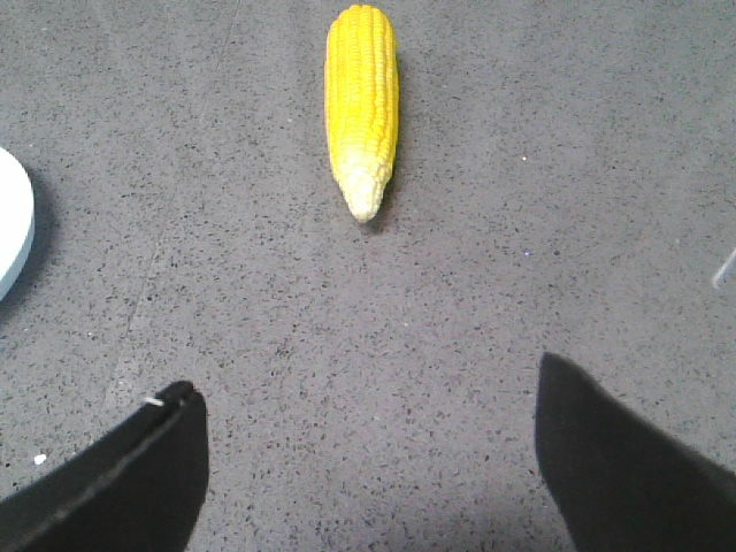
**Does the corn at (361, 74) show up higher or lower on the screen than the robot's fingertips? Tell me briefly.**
The corn at (361, 74) is higher in the photo.

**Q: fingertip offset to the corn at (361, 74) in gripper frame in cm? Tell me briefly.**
Move 1 cm left, 6 cm up and 28 cm forward.

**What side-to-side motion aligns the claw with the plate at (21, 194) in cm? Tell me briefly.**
Around 21 cm left.

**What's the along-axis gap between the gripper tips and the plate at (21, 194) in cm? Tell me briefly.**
Looks like 23 cm.

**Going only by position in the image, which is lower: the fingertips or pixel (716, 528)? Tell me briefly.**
In the image, pixel (716, 528) appears lower than the fingertips.

